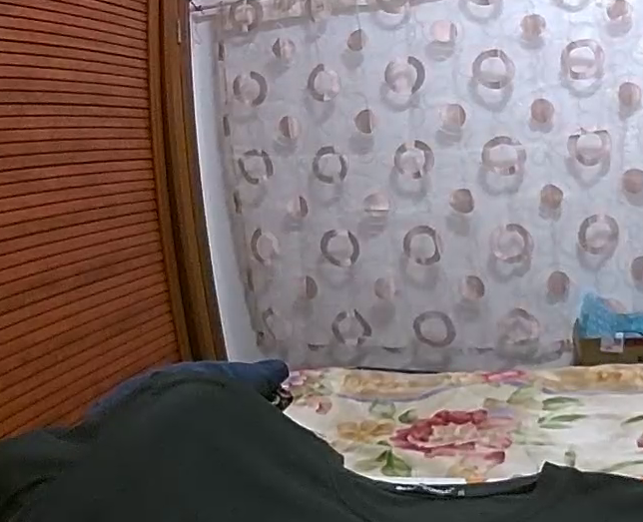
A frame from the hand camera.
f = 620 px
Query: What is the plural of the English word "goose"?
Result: The plural of "goose" is "geese".
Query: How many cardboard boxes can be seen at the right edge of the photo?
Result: There is one cardboard box at the right edge.
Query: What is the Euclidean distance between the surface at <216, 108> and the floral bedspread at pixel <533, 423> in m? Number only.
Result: 1.82
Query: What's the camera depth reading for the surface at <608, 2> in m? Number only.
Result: 1.80
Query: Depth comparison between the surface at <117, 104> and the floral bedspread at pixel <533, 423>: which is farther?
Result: surface at <117, 104>
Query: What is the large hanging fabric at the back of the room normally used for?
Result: It is normally used to cover a window, giving privacy and blocking some of the light.
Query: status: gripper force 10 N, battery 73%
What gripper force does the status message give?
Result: The gripper force is 10 N.
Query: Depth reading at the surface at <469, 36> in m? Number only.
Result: 2.00
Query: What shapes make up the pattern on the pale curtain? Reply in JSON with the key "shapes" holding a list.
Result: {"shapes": ["rings", "solid circles"]}
